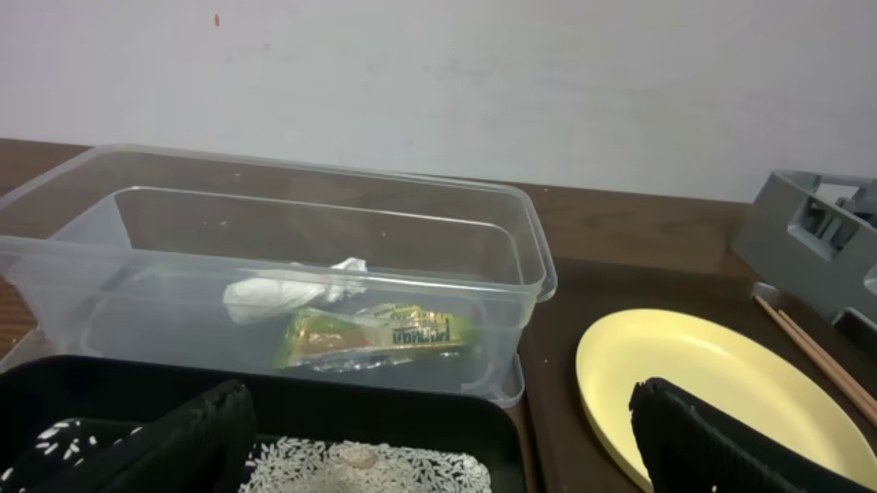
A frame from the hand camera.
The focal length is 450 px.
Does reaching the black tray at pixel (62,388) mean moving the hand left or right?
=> left
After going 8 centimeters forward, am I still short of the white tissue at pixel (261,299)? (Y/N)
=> Y
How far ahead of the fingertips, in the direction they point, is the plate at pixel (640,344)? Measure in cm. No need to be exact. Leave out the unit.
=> 22
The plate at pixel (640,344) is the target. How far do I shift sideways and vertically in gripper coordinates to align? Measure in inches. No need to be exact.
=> right 6 and down 6
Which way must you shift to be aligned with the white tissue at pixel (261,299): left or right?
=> left
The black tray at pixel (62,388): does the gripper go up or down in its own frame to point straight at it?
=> down
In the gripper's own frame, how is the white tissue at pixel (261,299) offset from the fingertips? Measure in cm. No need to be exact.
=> left 10, down 6 and forward 14
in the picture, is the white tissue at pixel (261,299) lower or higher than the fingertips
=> higher
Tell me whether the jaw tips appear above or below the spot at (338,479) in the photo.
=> above
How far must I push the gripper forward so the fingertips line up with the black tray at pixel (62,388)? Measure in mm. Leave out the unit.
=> 109
